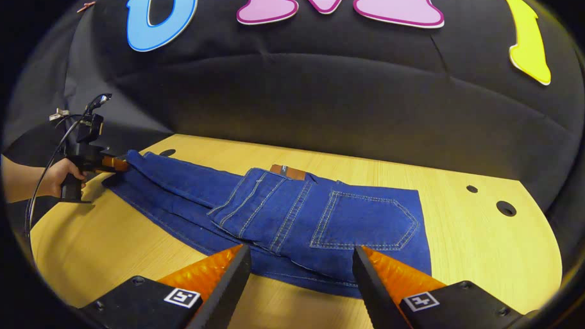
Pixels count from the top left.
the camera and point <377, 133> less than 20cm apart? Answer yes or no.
No

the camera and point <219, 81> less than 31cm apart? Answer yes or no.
No

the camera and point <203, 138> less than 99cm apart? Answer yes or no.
Yes

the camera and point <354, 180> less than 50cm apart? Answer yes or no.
Yes

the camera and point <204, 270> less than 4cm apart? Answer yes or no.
No

